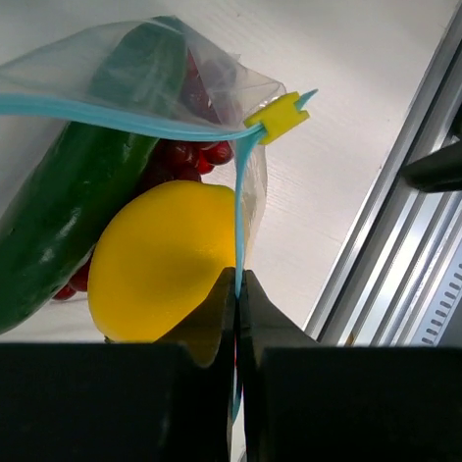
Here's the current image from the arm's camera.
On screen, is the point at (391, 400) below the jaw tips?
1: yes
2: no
1: yes
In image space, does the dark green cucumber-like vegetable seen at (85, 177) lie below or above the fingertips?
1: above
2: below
1: above
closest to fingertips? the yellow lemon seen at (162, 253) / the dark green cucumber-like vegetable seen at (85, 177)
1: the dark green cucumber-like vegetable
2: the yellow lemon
2: the yellow lemon
